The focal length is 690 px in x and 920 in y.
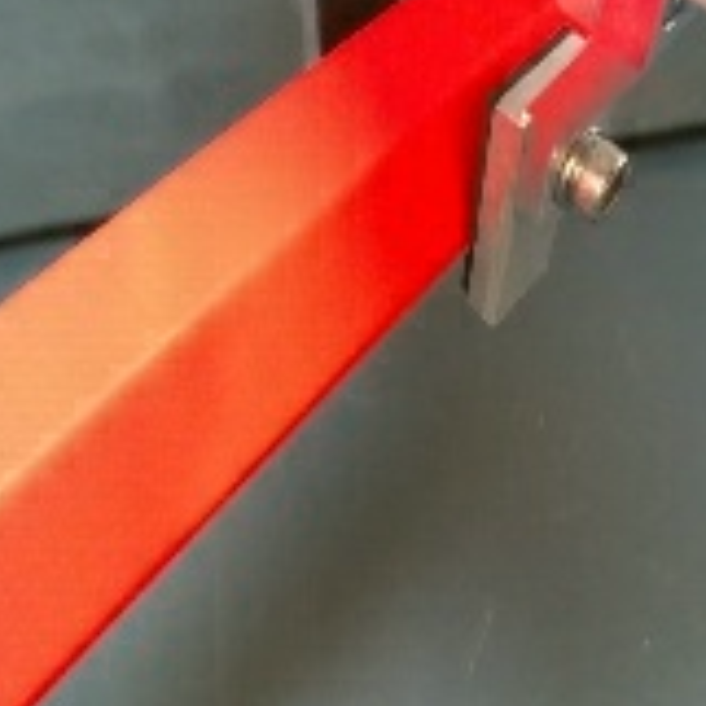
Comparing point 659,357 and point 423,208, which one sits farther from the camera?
point 659,357

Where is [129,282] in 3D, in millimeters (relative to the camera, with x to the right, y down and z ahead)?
(-33, -8, 104)

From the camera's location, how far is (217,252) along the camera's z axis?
10.6 cm

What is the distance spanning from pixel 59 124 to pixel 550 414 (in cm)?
19.0

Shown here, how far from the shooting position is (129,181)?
0.26 metres

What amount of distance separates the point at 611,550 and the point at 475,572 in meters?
0.04

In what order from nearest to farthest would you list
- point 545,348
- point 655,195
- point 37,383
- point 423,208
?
1. point 37,383
2. point 423,208
3. point 545,348
4. point 655,195

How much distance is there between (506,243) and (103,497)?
7.4 cm

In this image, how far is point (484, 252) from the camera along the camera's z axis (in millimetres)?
127

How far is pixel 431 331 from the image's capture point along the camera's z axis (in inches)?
9.43

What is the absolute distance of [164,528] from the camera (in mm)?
107

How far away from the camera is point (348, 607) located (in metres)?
0.20

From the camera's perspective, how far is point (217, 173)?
11.5 centimetres

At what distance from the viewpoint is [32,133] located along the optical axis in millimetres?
251

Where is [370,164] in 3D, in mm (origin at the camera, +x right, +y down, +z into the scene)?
(3, -24, 116)

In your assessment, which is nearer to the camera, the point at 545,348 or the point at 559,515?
the point at 559,515

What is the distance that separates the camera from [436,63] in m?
0.13

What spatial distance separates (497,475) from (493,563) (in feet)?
0.07

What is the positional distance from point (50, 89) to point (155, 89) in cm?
3.7

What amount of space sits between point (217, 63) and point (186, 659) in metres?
0.15

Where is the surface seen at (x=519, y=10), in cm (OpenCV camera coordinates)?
(3.4, -5.2, 13.7)

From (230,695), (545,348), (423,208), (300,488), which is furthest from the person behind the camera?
(545,348)

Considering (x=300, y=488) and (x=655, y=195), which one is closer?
(x=300, y=488)
